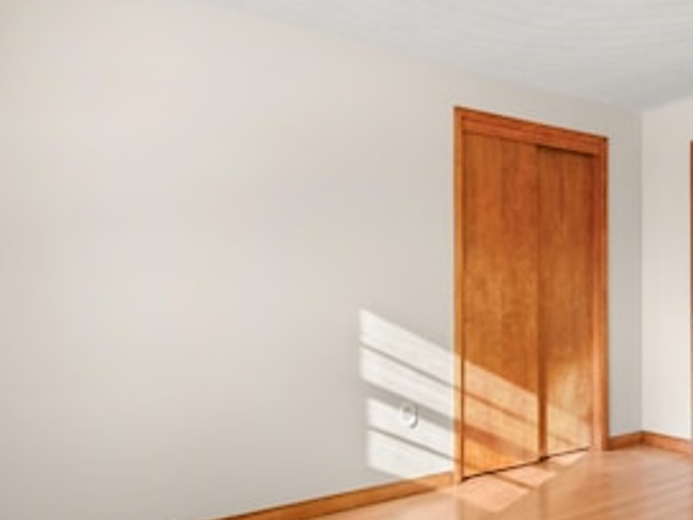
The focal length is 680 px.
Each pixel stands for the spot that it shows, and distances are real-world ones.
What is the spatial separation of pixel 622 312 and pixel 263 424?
2.72 m

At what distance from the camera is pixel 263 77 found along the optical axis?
3.17 m

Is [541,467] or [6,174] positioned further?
[541,467]

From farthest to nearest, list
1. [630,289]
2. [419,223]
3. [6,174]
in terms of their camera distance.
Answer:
1. [630,289]
2. [419,223]
3. [6,174]

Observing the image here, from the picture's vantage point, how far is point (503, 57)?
12.0ft

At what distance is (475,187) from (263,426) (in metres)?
1.83

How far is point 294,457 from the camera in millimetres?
3132

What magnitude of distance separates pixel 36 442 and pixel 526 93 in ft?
10.6

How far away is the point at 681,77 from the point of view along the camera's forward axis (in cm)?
393

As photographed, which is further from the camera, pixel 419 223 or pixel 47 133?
pixel 419 223

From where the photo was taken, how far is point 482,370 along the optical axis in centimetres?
384

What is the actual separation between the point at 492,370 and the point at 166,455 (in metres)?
1.94

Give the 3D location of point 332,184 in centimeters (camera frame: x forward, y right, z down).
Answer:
(334, -5, -35)

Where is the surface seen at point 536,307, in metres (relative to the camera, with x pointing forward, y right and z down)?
(4.10, 1.19, 0.30)

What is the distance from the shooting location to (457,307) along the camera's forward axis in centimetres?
372

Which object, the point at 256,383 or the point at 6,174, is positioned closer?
the point at 6,174

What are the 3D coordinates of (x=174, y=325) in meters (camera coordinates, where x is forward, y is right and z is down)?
(2.86, -0.70, 0.28)

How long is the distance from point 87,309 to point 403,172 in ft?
5.64

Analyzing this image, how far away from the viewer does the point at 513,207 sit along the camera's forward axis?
4057 millimetres

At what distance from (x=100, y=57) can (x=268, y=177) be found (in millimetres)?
814

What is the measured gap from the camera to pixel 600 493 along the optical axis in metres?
3.41

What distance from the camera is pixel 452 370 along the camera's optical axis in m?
3.69

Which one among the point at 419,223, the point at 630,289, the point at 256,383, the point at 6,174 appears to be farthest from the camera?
the point at 630,289
